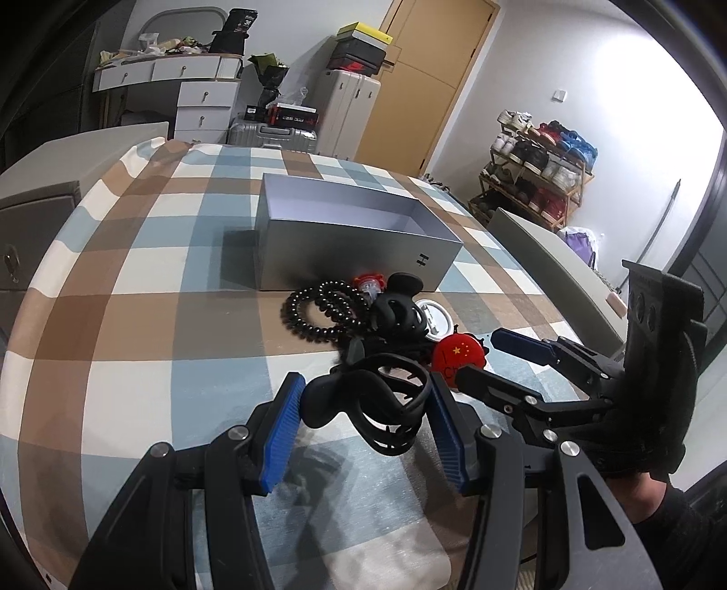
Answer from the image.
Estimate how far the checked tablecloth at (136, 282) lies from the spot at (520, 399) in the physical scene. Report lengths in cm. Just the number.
28.3
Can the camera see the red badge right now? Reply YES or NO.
YES
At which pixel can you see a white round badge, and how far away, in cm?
(435, 317), 23.6 centimetres
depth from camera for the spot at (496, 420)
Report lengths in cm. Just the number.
19.4
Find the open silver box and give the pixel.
(355, 247)
